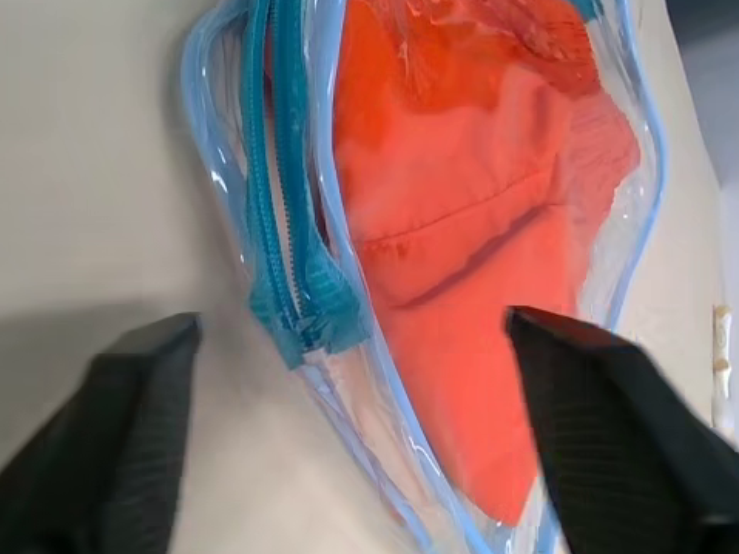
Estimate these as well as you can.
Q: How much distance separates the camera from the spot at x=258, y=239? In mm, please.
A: about 105 millimeters
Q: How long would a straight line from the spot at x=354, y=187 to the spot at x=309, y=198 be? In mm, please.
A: about 29 millimeters
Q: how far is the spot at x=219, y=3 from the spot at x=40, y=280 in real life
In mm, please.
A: about 70 millimeters
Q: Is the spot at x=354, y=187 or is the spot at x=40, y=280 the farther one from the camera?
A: the spot at x=354, y=187
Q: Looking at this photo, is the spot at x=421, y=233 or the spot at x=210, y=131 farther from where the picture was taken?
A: the spot at x=421, y=233
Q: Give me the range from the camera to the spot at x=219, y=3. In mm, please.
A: about 125 millimeters
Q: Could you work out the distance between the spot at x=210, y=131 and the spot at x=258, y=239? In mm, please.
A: about 28 millimeters
